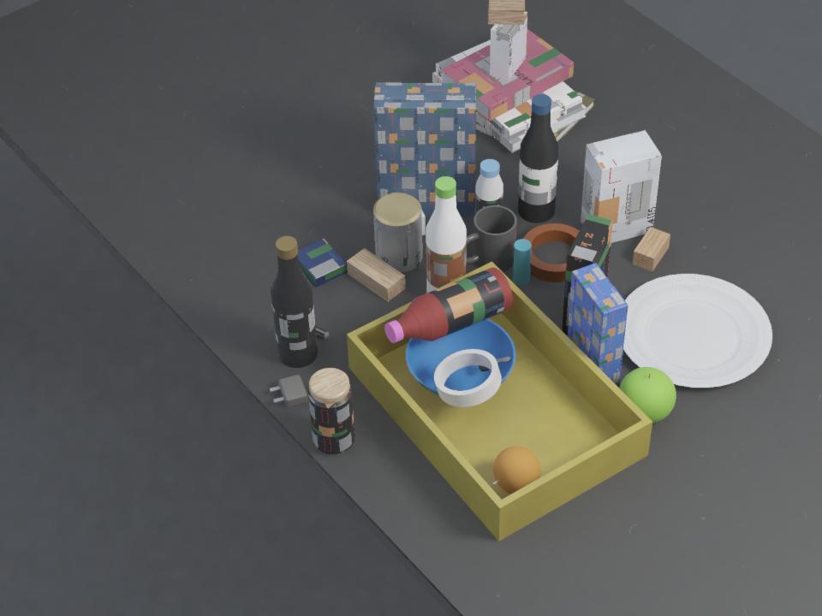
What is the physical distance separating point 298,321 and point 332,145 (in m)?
0.51

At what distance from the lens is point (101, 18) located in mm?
3095

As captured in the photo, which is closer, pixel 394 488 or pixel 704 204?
pixel 394 488

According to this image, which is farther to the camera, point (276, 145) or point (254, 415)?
point (254, 415)

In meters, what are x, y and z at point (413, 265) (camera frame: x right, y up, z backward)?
(0.005, 0.066, -2.624)

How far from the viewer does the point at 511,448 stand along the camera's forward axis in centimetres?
230.2

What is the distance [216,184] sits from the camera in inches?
109.39

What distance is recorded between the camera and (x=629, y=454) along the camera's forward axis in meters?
2.34

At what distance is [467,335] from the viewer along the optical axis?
250.1cm

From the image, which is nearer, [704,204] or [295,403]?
[295,403]

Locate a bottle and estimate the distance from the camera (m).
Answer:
(453, 307), 2.412 m

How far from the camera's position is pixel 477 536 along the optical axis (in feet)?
7.49

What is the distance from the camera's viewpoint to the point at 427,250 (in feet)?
8.24

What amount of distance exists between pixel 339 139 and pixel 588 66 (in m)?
0.47

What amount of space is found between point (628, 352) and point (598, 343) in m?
0.12

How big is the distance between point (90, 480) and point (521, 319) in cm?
115.9

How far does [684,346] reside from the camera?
2.51 metres

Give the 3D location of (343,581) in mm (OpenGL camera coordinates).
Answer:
(-125, -508, -3117)
